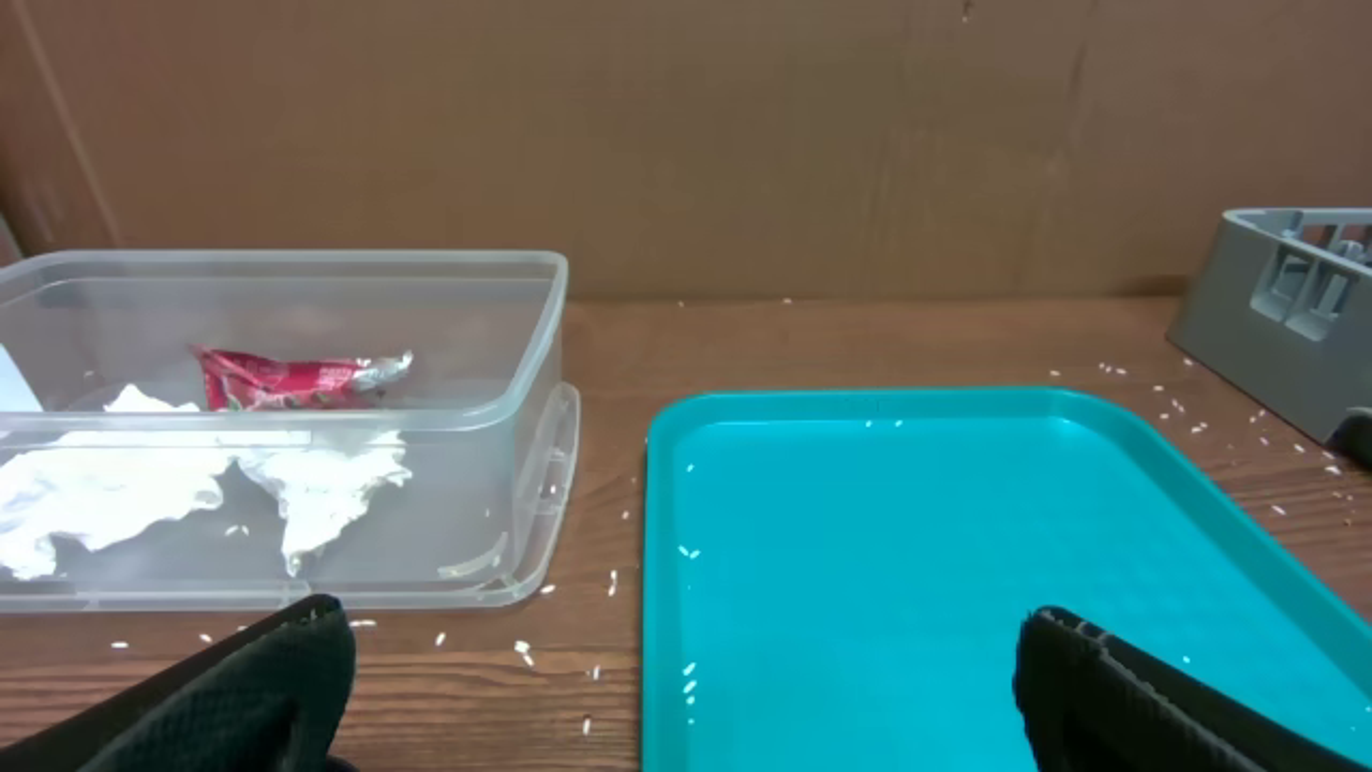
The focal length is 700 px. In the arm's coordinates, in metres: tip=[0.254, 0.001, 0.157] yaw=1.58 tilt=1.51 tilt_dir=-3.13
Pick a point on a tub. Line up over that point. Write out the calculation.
Tub: pixel (279, 429)
Spot straight below the gripper: below the picture
Gap right in the picture ~ -0.151 m
Gap up in the picture ~ 0.148 m
Picture right, in the arm's axes = (cos(yaw), sin(yaw)) = (cos(1.58), sin(1.58)) = (-0.009, 1.000)
Picture up, in the arm's axes = (-sin(yaw), cos(yaw)) = (-1.000, -0.009)
Move = gap right * picture right + gap up * picture up = -0.151 * (-0.009, 1.000) + 0.148 * (-1.000, -0.009) = (-0.147, -0.152) m
Target = tip + move = (0.254, 0.001) + (-0.147, -0.152) = (0.107, -0.151) m
Length of the move = sqrt((-0.147)**2 + (-0.152)**2) = 0.211 m
Lined up already (within 0.02 m)? 0.211 >= 0.02, so no
